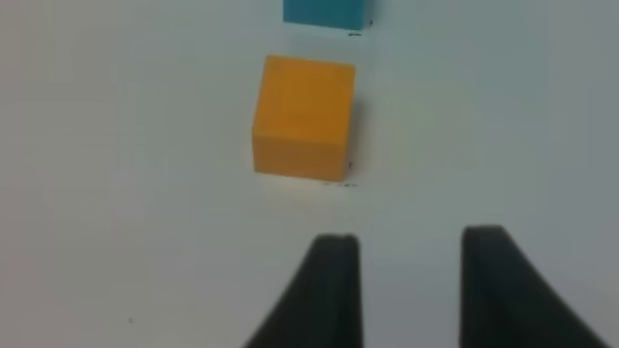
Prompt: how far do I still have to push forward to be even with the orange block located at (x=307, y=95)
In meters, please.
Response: Approximately 0.226 m.

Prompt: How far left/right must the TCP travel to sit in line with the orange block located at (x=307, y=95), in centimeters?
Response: 3.1 cm to the left.

